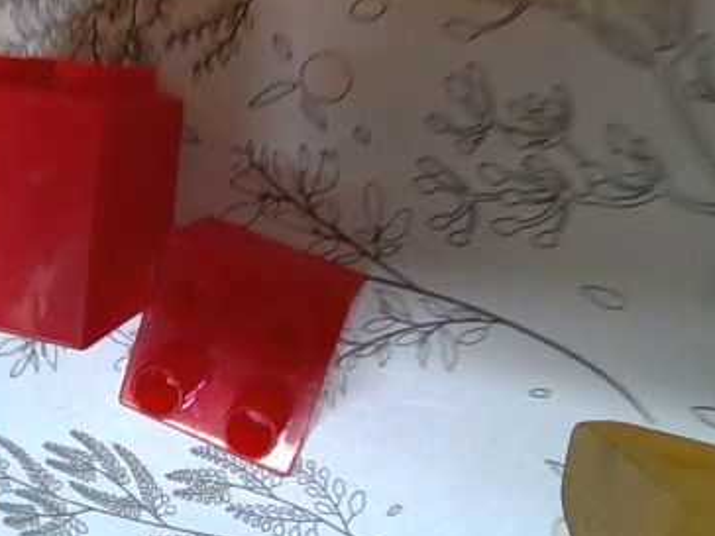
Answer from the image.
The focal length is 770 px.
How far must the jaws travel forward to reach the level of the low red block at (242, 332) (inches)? 1.1 inches
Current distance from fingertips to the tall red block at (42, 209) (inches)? 2.0 inches
